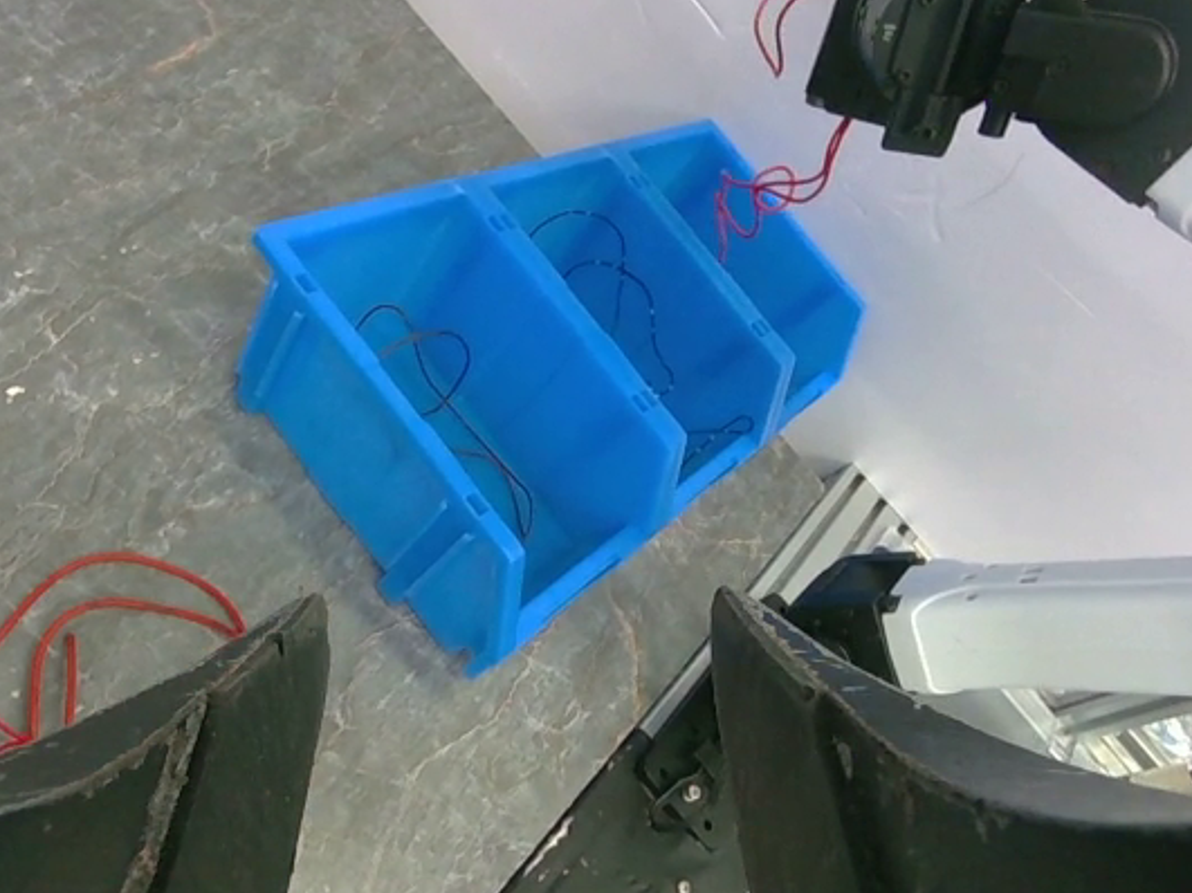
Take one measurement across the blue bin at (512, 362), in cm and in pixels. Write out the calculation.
Physical size ≈ 24.1 cm
Opposite edges: (412, 191), (675, 513)
Size in pixels = √((675 − 412)² + (513 − 191)²) = 416 px
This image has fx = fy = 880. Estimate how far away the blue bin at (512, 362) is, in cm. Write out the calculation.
Depth = focal length × physical size ÷ size in pixels = 880 × 24.1 ÷ 416 = 51.0 cm
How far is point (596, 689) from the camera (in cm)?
53.4
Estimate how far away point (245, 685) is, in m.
0.10
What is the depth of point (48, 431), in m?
0.44
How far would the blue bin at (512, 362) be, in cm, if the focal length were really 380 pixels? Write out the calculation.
Depth = focal length × physical size ÷ size in pixels = 380 × 24.1 ÷ 416 = 22.0 cm
